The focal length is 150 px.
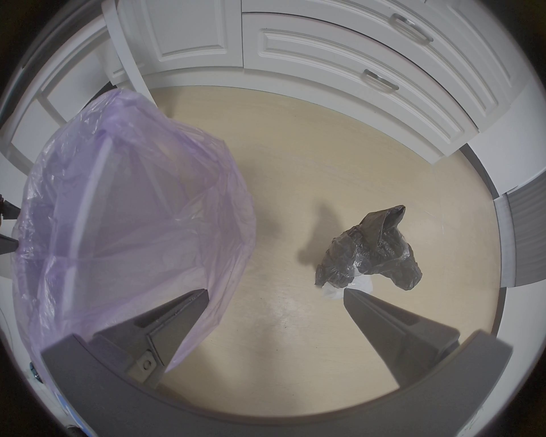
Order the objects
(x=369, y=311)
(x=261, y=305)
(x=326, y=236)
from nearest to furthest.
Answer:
(x=369, y=311) → (x=261, y=305) → (x=326, y=236)

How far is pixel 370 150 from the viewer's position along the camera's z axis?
14.68 inches

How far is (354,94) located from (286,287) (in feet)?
1.791

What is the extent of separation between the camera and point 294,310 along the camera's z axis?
24.6 centimetres

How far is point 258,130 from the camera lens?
0.356 metres

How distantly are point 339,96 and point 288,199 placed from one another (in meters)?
0.384

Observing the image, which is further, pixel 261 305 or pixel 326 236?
pixel 326 236

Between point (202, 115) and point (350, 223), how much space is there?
1.668ft

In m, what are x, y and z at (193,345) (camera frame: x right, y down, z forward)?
(-0.152, 0.244, 0.207)

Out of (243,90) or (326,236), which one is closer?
(326,236)

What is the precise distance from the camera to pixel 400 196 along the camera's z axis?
33.7 cm

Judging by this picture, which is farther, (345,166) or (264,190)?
(345,166)

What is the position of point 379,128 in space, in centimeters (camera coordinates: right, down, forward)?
(37.5, -31.8, 39.7)

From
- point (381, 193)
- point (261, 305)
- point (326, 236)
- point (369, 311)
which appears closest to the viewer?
point (369, 311)

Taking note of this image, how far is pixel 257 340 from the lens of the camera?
0.738ft

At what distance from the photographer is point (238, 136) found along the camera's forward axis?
346mm

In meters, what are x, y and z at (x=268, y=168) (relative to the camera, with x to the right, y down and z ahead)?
(-0.010, -0.113, 0.324)

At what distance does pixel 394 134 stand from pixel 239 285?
66.3cm

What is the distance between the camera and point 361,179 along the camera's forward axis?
0.337m

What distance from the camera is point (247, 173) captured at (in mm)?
317

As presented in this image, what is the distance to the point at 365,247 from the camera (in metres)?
0.161

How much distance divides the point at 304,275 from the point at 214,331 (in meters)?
0.200

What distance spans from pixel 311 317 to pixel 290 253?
132mm
